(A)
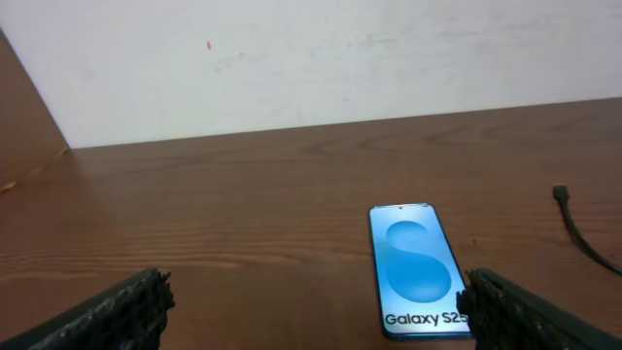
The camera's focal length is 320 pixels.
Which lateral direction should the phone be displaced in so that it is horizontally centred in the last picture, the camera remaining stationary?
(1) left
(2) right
(1) left
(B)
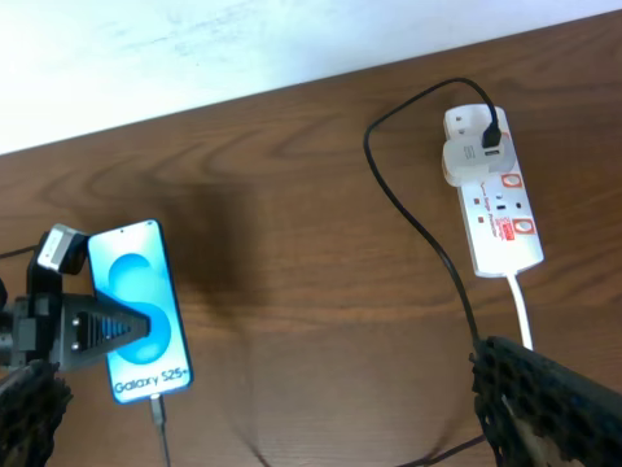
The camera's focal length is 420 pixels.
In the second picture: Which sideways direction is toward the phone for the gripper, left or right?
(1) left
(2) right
(1) left
